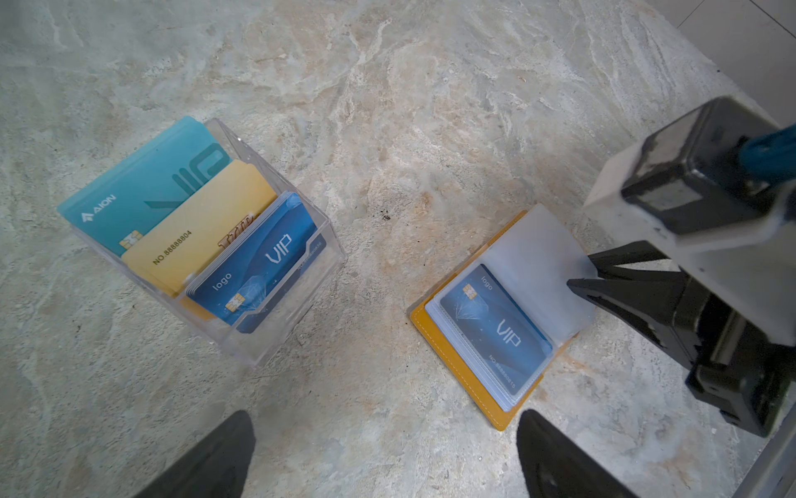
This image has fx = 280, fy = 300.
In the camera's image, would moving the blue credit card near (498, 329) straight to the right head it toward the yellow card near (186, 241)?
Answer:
no
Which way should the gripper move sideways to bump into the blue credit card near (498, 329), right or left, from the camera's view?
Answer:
right
